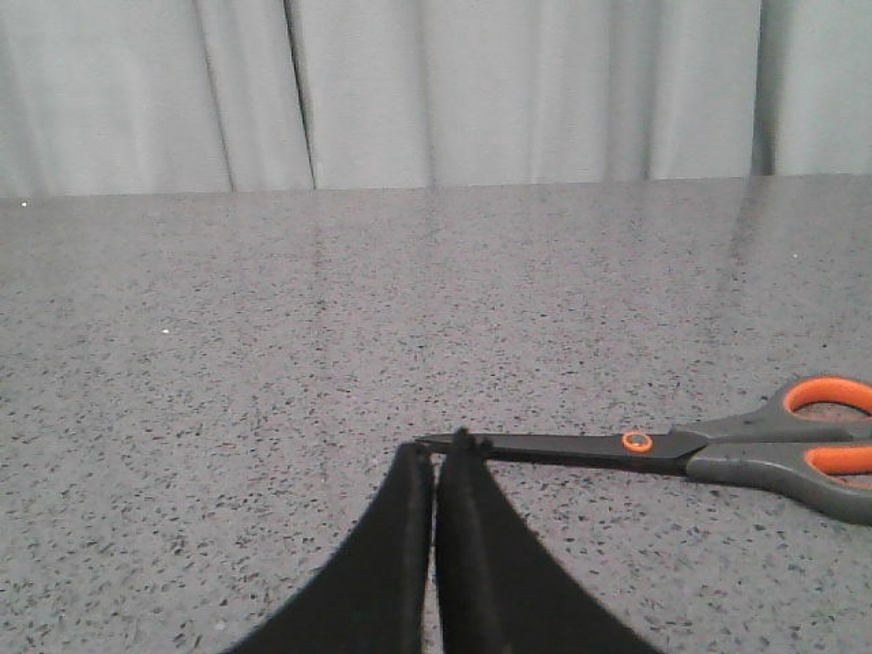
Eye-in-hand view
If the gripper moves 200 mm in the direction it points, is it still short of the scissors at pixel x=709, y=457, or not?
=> No.
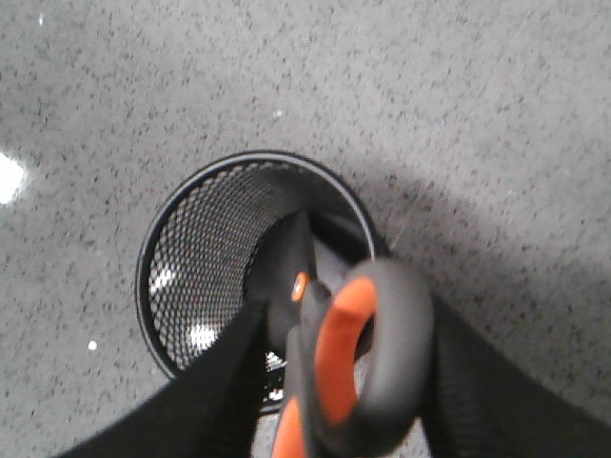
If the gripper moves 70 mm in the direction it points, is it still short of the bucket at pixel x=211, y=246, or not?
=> Yes.
